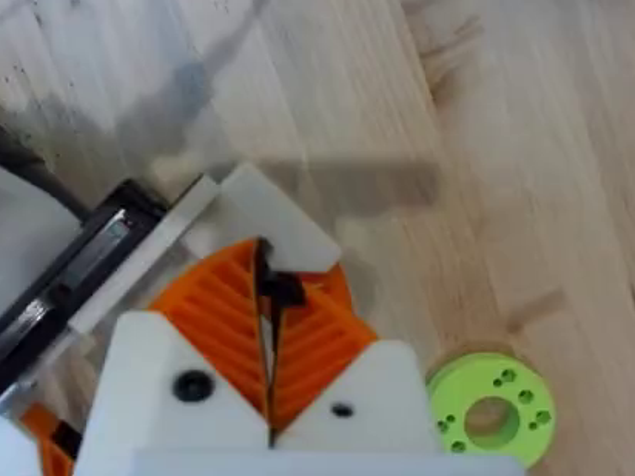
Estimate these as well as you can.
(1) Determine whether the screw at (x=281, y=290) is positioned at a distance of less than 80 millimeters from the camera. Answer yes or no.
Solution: No
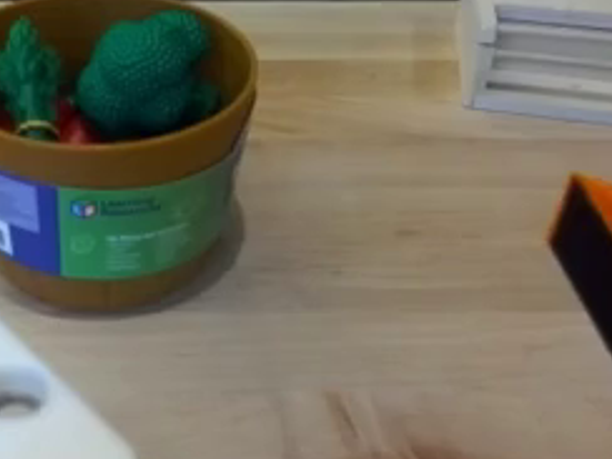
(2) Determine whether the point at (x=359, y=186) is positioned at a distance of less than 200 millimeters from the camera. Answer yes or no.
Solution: No
